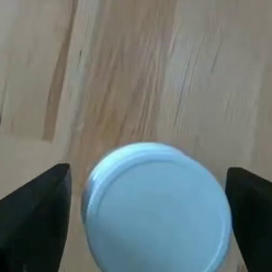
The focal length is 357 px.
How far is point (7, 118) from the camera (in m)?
0.155
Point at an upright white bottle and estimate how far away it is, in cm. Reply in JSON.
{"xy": [159, 218], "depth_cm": 8.5}
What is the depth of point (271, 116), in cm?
15.9
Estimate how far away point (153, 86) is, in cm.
15.8
